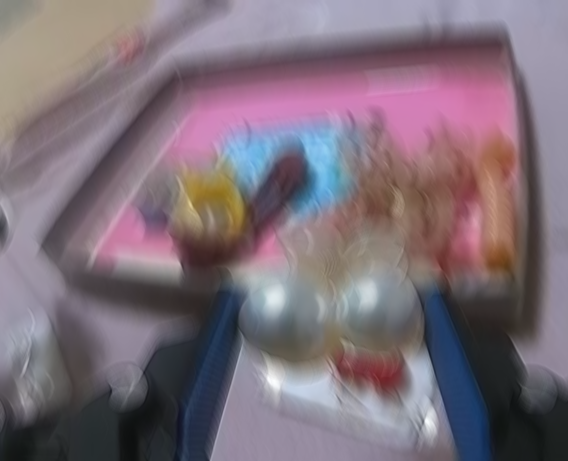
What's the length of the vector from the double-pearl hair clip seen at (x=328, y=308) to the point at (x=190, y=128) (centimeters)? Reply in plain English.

Measured point to point, the double-pearl hair clip seen at (x=328, y=308) and the point at (x=190, y=128) are 34.4 centimetres apart.

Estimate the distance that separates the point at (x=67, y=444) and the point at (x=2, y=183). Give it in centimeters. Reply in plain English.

distance from the point at (x=67, y=444) to the point at (x=2, y=183) is roughly 49.1 centimetres

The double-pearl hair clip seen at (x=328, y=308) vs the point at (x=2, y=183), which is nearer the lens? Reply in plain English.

When the double-pearl hair clip seen at (x=328, y=308) and the point at (x=2, y=183) are compared by distance to the camera, the closer is the double-pearl hair clip seen at (x=328, y=308).

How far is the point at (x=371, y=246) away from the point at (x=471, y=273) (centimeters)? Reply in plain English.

The distance from the point at (x=371, y=246) to the point at (x=471, y=273) is 11.9 centimetres.

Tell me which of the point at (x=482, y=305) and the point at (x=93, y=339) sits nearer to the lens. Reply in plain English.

Between the point at (x=482, y=305) and the point at (x=93, y=339), the one that comes first in depth is the point at (x=482, y=305).

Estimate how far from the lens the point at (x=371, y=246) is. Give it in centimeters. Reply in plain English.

From the lens, the point at (x=371, y=246) is about 14.2 centimetres away.

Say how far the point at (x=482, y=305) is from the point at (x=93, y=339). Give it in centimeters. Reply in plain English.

The segment joining the point at (x=482, y=305) and the point at (x=93, y=339) has a length of 23.0 centimetres.

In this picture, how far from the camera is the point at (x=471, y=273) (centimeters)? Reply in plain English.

The camera depth at the point at (x=471, y=273) is 23.7 centimetres.

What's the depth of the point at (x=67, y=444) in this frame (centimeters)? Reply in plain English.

The photo places the point at (x=67, y=444) at a depth of 7.1 centimetres.

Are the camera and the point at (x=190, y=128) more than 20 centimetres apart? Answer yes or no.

yes

